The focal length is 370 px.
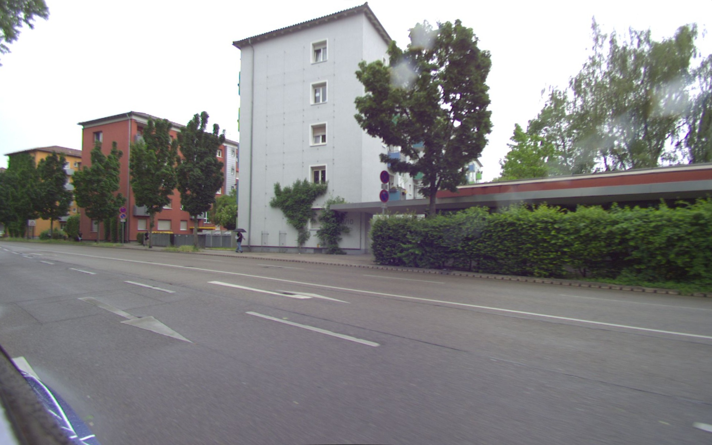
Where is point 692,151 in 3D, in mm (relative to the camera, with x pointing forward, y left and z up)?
(29669, -27446, 5430)

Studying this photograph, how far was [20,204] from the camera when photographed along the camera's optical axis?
5325 centimetres

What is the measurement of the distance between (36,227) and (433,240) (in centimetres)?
6332

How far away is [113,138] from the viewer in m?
46.0

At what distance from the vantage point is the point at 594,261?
11.4 meters

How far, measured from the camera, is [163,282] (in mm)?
10405

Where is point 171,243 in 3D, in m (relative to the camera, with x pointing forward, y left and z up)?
(34.71, 16.77, -2.01)

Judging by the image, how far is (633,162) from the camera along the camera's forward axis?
2631 cm

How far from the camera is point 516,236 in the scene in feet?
41.0

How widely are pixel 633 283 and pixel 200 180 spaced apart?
81.5 feet

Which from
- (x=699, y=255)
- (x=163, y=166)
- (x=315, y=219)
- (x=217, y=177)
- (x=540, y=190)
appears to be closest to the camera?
(x=699, y=255)

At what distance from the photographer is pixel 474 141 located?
16.5 meters

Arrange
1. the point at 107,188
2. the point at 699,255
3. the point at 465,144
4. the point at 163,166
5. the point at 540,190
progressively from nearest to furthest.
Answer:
the point at 699,255 < the point at 465,144 < the point at 540,190 < the point at 163,166 < the point at 107,188

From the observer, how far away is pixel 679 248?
400 inches

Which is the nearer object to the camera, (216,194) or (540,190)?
(540,190)

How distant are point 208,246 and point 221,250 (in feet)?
23.5

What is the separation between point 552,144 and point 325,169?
23.3 m

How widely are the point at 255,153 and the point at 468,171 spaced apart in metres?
16.8

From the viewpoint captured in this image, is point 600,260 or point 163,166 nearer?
point 600,260

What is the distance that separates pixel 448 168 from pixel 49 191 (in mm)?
52508

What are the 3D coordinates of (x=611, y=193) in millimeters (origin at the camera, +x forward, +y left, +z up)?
(13059, -9207, 975)

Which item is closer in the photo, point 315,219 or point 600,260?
point 600,260

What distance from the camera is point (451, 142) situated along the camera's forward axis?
15312 mm
